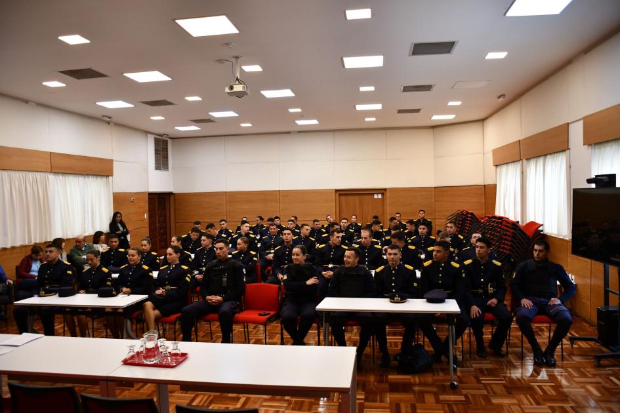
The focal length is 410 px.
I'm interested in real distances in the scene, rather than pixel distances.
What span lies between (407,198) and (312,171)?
11.8 feet

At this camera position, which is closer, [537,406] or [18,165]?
[537,406]

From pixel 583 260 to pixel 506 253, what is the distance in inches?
96.1

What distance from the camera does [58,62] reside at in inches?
269

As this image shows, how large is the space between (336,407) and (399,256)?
214 centimetres

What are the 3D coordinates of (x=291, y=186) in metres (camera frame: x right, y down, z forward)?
(-0.69, -0.75, 15.20)

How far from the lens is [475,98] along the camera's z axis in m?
10.2

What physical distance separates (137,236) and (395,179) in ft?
29.8

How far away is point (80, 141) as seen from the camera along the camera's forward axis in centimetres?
1112

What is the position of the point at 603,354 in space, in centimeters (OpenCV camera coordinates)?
(356, 180, 491)

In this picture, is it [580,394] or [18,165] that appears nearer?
[580,394]

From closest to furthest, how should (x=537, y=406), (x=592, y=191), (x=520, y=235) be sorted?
(x=537, y=406) < (x=592, y=191) < (x=520, y=235)

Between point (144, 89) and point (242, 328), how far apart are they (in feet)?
18.0

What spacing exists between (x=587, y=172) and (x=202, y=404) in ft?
22.2

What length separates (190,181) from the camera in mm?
15828

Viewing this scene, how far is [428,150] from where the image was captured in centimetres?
1446

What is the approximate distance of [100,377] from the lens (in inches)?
115

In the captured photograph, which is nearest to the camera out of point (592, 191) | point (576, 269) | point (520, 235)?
point (592, 191)

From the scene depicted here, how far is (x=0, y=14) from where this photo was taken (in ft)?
16.5

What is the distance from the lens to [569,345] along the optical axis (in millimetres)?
5656

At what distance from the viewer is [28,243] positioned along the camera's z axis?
9.31m

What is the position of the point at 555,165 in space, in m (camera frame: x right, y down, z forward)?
(4.89, -0.82, 8.09)
